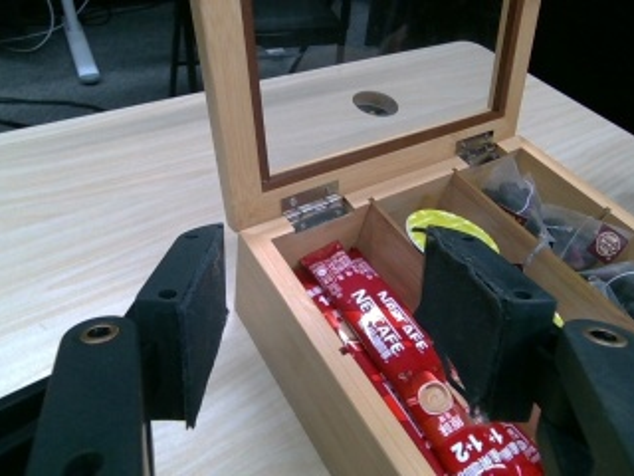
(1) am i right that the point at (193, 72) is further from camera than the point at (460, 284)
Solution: Yes
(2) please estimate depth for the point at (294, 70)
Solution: Approx. 0.213 metres
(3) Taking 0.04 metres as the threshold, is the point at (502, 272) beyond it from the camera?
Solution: Yes
